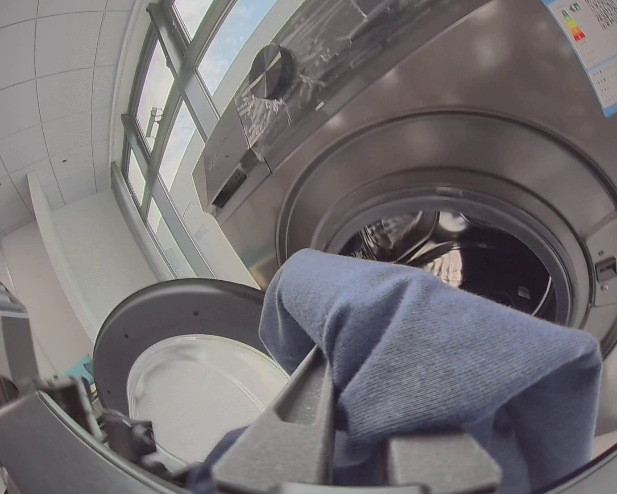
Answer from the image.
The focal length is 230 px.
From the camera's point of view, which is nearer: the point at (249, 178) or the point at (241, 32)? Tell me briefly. The point at (249, 178), by the look of it.
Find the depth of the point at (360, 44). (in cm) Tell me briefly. Estimated at 13.8 cm.
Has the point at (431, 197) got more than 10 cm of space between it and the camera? yep
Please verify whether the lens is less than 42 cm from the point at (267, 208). yep
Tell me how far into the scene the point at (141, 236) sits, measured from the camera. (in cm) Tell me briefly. 323.3 cm or so.
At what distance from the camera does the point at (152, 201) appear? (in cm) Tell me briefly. It's about 276.7 cm away.
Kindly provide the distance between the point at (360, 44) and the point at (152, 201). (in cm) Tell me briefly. Around 337.8 cm, point to point.
